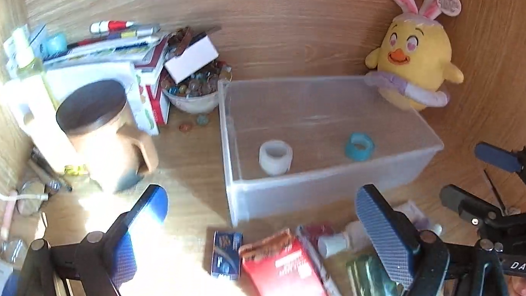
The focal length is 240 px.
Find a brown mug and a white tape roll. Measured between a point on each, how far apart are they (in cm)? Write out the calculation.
Brown mug: pixel (96, 119), depth ≈ 18.2 cm
White tape roll: pixel (276, 152), depth ≈ 28.7 cm
Gap across the image ≈ 17.6 cm
Depth gap = 28.7 - 18.2 = 10.5 cm
Straight-line distance = √(gap across the image² + depth gap²) = √(17.6² + 10.5²) = 20.5 cm
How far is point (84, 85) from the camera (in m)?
0.218
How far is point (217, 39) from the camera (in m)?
0.373
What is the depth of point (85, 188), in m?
0.243
